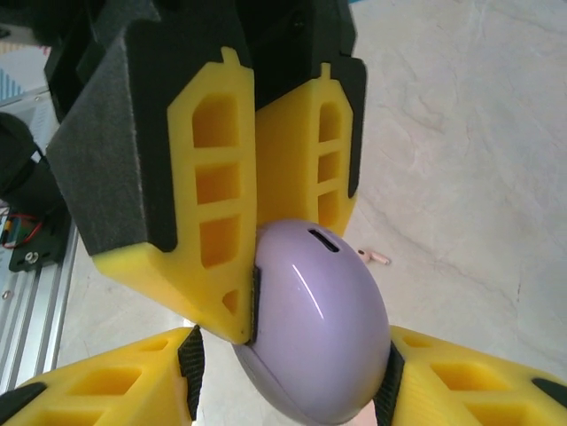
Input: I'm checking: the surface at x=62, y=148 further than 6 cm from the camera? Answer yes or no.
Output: Yes.
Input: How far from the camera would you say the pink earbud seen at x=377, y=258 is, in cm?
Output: The pink earbud seen at x=377, y=258 sits about 33.5 cm away.
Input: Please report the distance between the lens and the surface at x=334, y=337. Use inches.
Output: About 2.7 in from the camera.
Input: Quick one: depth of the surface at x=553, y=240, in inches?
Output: Looks like 12.2 in.
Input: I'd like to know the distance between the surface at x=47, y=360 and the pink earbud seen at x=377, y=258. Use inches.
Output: That's roughly 13.9 in.
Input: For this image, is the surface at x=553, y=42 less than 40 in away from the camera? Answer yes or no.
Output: Yes.
